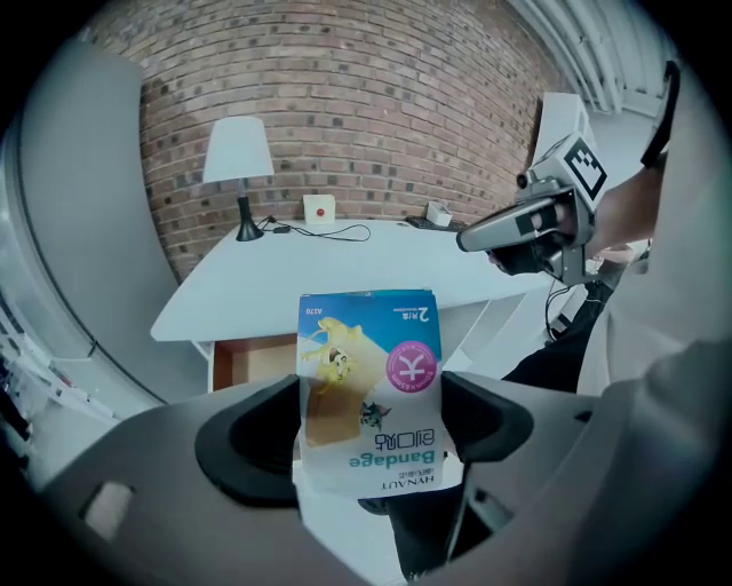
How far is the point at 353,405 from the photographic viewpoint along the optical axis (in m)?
0.081

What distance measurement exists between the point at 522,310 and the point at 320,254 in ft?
4.783

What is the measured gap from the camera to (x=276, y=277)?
0.341m

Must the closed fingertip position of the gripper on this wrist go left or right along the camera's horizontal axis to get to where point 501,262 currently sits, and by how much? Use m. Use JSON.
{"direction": "right", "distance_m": 0.159}

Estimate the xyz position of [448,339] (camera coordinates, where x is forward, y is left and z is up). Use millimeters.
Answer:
(739, -362, -220)

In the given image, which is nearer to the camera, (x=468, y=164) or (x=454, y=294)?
(x=454, y=294)

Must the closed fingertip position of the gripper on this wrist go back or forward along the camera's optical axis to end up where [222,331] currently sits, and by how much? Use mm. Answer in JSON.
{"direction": "forward", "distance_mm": 107}

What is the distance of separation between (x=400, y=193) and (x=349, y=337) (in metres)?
0.860

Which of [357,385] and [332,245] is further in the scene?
[332,245]

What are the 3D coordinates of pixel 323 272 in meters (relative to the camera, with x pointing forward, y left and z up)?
(0.375, 0.105, 0.042)

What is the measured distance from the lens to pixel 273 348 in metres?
0.450

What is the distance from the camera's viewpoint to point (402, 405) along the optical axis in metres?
0.082

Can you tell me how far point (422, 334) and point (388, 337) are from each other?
0.020 meters

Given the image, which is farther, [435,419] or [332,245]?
[332,245]

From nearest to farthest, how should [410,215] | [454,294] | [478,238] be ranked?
1. [478,238]
2. [454,294]
3. [410,215]

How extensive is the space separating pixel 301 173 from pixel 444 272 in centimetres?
65.4

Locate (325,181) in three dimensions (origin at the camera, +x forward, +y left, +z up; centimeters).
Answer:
(63.5, 18.7, 46.0)

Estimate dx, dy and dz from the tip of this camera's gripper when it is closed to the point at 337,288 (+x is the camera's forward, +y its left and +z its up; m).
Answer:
(0.225, 0.071, 0.059)

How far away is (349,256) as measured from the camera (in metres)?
0.451

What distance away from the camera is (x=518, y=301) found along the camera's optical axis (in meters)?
0.658

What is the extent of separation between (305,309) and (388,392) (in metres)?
0.065

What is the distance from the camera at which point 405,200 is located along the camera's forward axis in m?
0.799

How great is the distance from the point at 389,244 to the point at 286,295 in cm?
37.5

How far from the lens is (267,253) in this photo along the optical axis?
42.1cm

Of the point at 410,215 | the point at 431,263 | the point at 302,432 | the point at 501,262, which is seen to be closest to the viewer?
the point at 302,432

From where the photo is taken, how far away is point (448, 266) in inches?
18.92

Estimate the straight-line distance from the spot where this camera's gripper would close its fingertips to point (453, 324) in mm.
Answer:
693
